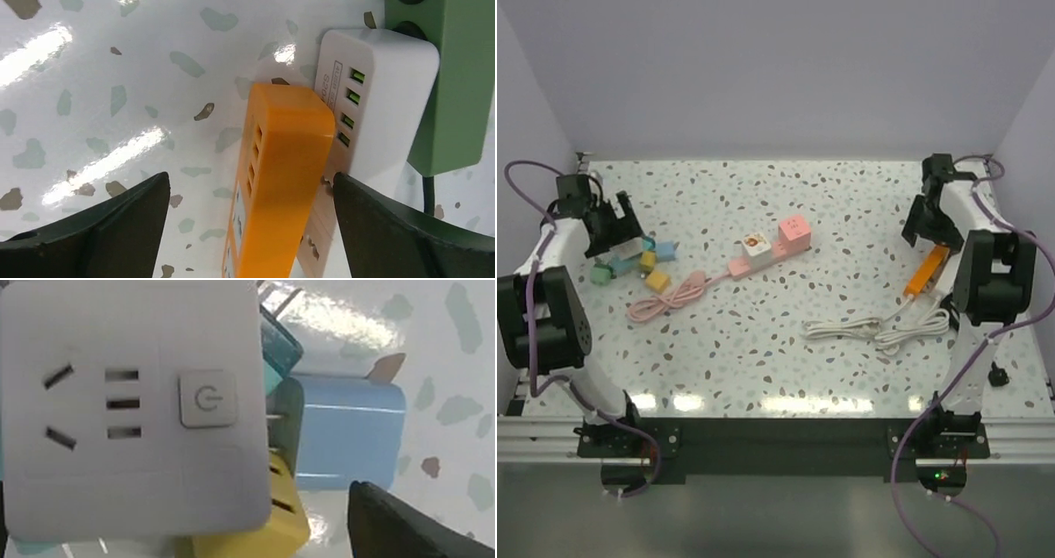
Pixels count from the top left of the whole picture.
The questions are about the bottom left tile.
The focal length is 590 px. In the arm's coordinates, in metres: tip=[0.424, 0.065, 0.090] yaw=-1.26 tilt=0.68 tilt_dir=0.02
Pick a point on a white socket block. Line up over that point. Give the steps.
White socket block: at (131, 405)
Going straight down, the gripper lands at: (175, 492)
Error right in the image ≈ -0.013 m
Error up in the image ≈ 0.027 m
Image right, in the arm's axes = (cos(yaw), sin(yaw)) = (cos(-1.26), sin(-1.26)) = (0.306, -0.952)
Image up, in the arm's axes = (-sin(yaw), cos(yaw)) = (0.952, 0.306)
Move = error right × image right + error up × image up = -0.013 × (0.306, -0.952) + 0.027 × (0.952, 0.306) = (0.022, 0.021) m
New position = tip + move = (0.424, 0.065) + (0.022, 0.021) = (0.446, 0.086) m
Length of the move = √(0.022² + 0.021²) = 0.030 m
Lined up before moving (within 0.02 m)? 0.030 ≥ 0.02, so no
